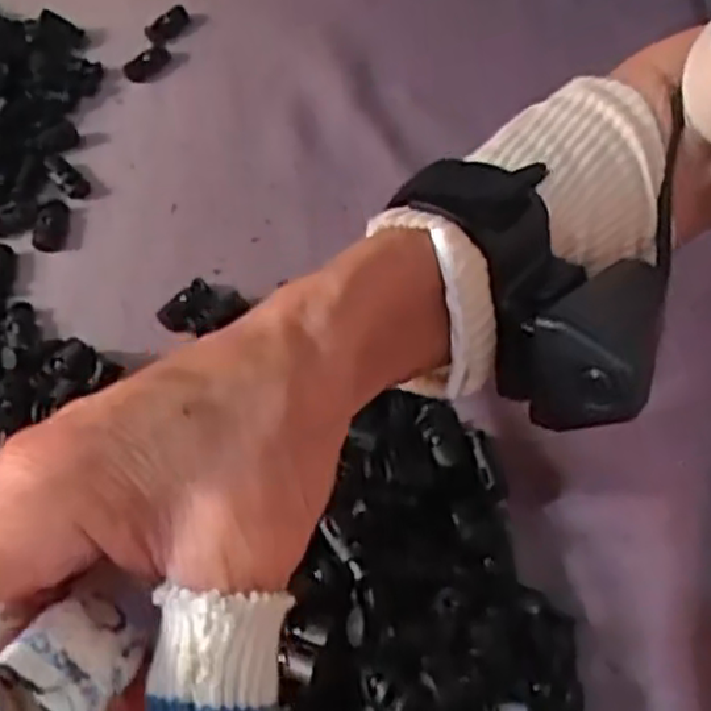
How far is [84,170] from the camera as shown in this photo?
1.552ft

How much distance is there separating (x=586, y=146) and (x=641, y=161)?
0.021 m

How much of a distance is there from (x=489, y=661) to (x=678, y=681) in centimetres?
7.0

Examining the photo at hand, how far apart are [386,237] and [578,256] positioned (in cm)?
8.2

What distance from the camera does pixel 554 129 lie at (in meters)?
0.313

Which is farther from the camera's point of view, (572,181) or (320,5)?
(320,5)

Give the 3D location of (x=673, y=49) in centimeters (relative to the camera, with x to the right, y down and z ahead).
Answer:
(11.9, -11.5, 33.6)

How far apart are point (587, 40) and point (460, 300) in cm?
34.2

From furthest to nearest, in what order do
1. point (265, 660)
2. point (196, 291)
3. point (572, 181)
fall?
1. point (196, 291)
2. point (572, 181)
3. point (265, 660)

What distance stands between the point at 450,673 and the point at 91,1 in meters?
0.427

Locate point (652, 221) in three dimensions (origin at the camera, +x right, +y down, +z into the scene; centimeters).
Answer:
(10.4, -4.7, 32.0)

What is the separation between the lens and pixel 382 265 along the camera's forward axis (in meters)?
0.243

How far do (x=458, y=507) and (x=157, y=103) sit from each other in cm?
28.5

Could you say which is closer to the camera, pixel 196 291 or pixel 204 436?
pixel 204 436

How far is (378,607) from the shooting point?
0.330 meters

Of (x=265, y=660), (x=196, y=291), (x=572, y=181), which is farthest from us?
(x=196, y=291)

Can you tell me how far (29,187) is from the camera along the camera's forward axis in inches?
18.25

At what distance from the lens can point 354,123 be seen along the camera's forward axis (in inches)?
19.42

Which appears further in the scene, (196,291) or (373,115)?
(373,115)

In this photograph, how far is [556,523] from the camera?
382 mm

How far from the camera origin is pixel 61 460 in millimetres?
183

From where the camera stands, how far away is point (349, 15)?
53.4cm

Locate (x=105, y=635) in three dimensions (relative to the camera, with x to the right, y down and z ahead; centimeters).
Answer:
(-4.9, 5.4, 18.7)
